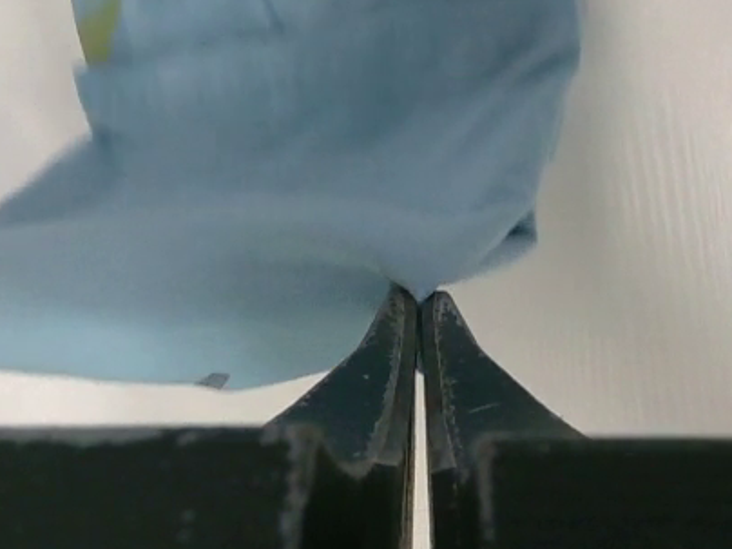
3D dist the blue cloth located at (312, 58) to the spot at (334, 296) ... 0.16 m.
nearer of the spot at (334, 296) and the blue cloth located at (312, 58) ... The spot at (334, 296).
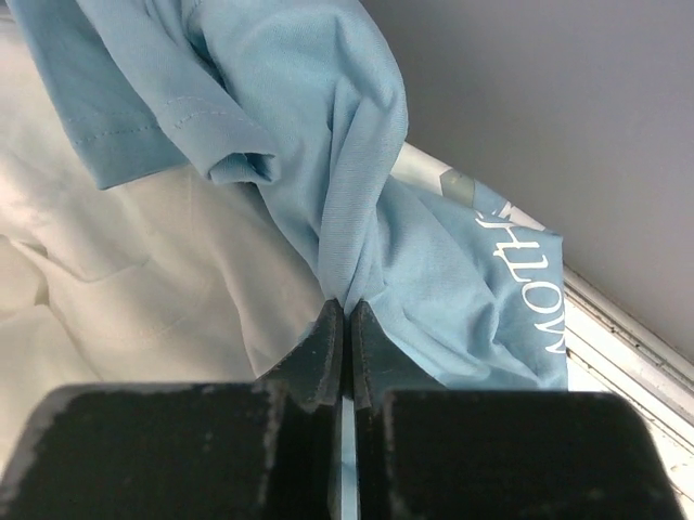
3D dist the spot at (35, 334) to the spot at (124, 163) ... 0.09 m.
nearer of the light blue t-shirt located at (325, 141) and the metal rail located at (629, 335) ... The light blue t-shirt.
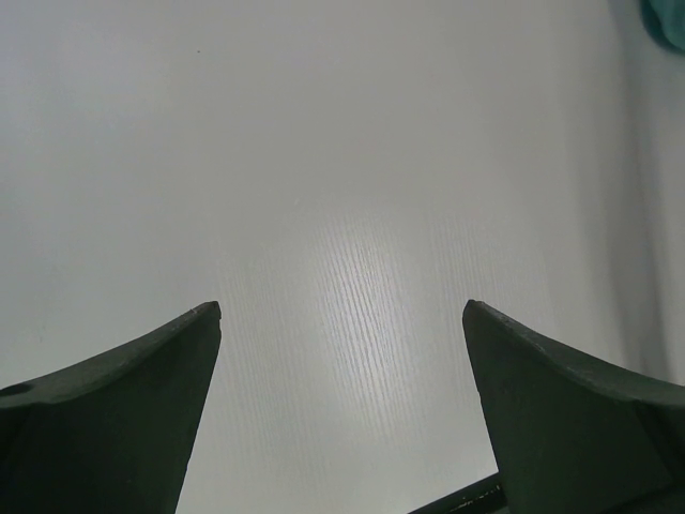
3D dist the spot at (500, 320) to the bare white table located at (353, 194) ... 0.23 m.
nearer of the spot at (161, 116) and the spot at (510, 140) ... The spot at (161, 116).
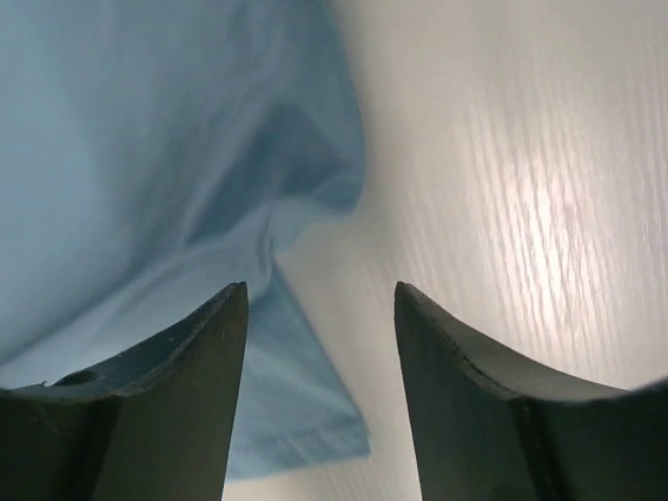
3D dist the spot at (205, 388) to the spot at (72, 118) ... 0.16 m.
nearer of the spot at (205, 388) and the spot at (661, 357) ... The spot at (205, 388).
